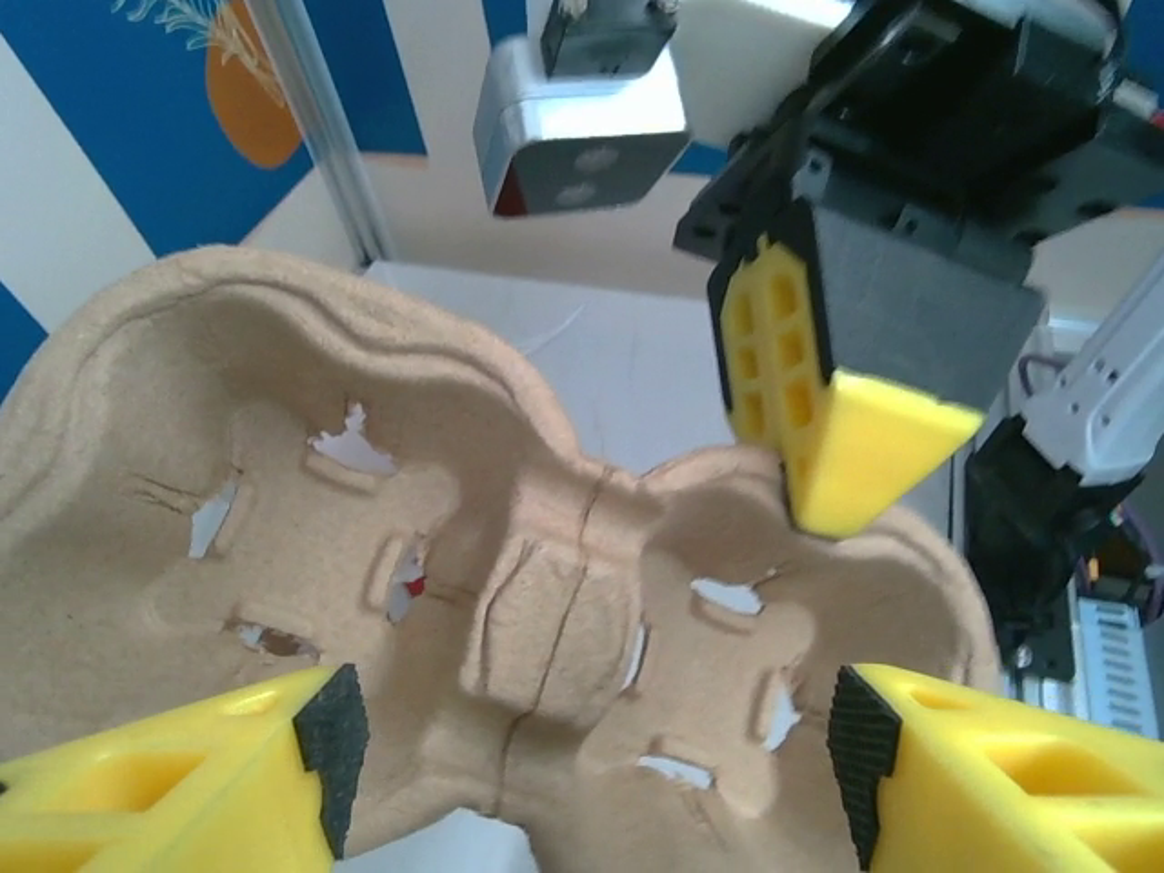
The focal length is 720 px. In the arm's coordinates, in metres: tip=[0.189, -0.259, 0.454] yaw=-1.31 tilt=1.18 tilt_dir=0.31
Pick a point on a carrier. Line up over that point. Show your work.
Carrier: at (544, 581)
Spot straight below the gripper: (644, 848)
Error right in the image ≈ -0.013 m
Error up in the image ≈ 0.036 m
Image right, in the arm's axes = (cos(yaw), sin(yaw)) = (cos(-1.31), sin(-1.31)) = (0.258, -0.966)
Image up, in the arm's axes = (-sin(yaw), cos(yaw)) = (0.966, 0.258)
Move = error right × image right + error up × image up = -0.013 × (0.258, -0.966) + 0.036 × (0.966, 0.258) = (0.031, 0.022) m
Goal = tip + move = (0.189, -0.259) + (0.031, 0.022) = (0.220, -0.237) m
Length of the move = √(0.031² + 0.022²) = 0.038 m
Lined up before the move (within 0.02 m)? 0.038 ≥ 0.02, so no
